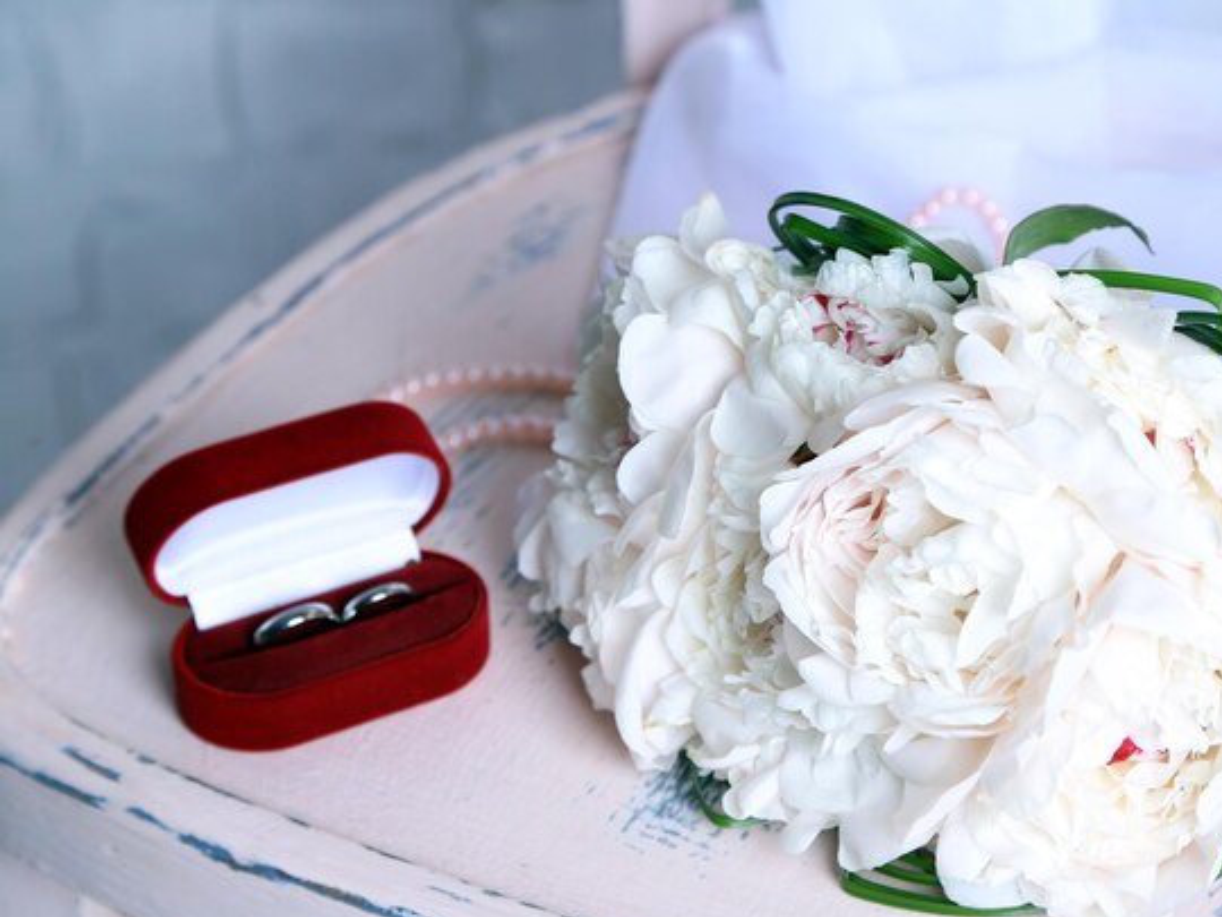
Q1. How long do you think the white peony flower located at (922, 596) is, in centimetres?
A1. 10.2 centimetres

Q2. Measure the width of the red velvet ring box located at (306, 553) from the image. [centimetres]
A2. 8.0 centimetres

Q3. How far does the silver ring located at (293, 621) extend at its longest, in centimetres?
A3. 2.2 centimetres

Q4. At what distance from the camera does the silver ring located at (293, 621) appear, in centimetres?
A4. 74.9 centimetres

